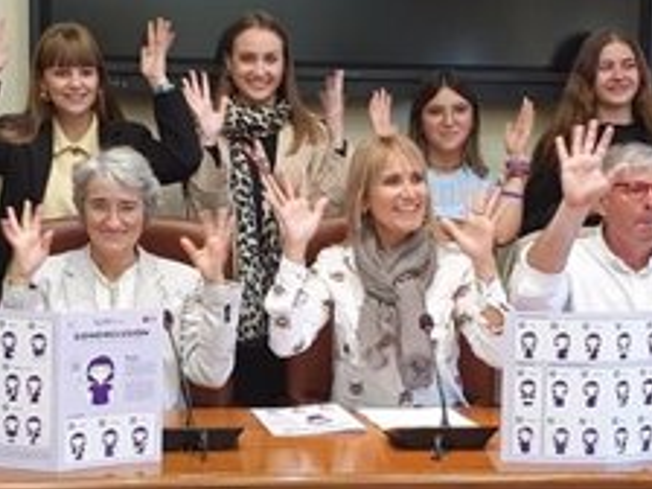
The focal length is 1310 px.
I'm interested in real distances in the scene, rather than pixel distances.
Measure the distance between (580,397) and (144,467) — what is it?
72 cm

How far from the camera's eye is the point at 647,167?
2.53m

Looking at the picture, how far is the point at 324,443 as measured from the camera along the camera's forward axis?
2.29 meters

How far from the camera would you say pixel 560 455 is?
2152 millimetres

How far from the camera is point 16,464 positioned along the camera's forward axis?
2083mm

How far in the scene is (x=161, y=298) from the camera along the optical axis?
8.60 ft

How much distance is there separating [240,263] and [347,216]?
0.49m

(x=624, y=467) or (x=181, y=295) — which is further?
(x=181, y=295)

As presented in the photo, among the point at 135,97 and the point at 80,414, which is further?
the point at 135,97

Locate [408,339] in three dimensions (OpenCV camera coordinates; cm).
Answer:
(17, 19, 269)

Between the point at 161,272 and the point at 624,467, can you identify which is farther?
the point at 161,272

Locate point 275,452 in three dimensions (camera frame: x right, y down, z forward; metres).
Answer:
(-0.09, 0.35, 2.22)

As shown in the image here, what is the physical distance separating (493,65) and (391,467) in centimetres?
200

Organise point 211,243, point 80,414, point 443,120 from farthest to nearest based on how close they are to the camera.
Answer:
point 443,120
point 211,243
point 80,414

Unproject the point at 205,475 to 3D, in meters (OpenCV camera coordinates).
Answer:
(-0.19, 0.36, 2.06)

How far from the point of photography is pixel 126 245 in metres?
2.56

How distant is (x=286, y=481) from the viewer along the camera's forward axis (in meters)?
2.05

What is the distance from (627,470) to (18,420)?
986 millimetres

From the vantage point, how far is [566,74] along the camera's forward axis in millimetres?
3896

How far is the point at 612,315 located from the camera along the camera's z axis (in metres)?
2.12

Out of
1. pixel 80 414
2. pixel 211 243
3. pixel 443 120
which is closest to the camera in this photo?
pixel 80 414

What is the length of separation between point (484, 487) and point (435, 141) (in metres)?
1.53

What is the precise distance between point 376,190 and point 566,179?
404 mm
